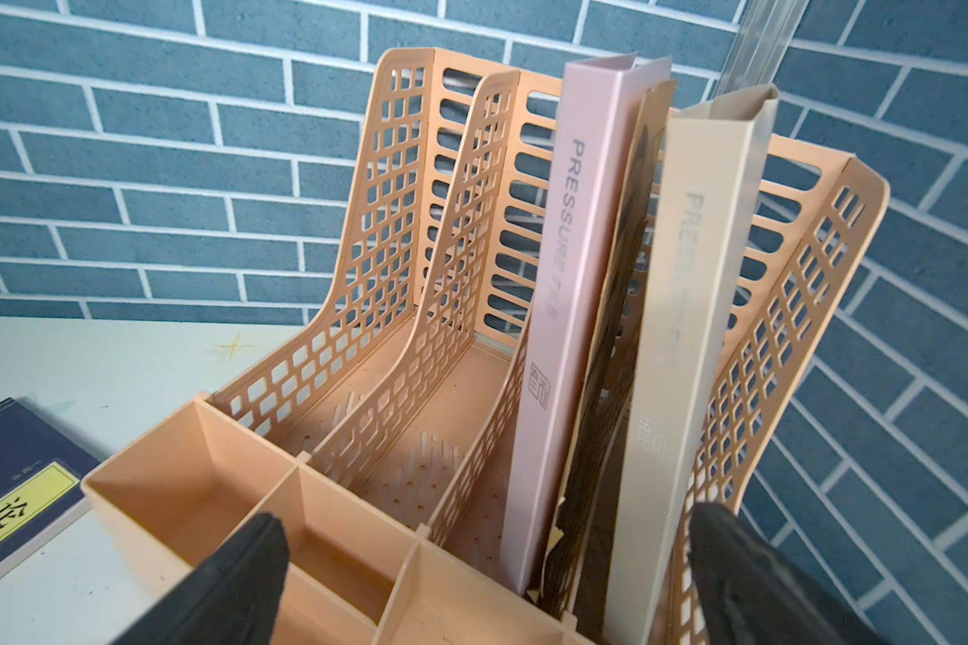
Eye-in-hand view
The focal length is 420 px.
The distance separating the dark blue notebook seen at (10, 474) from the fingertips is 38.0 cm.
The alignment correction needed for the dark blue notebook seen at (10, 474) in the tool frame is 32.0 cm to the left and 15.0 cm down.
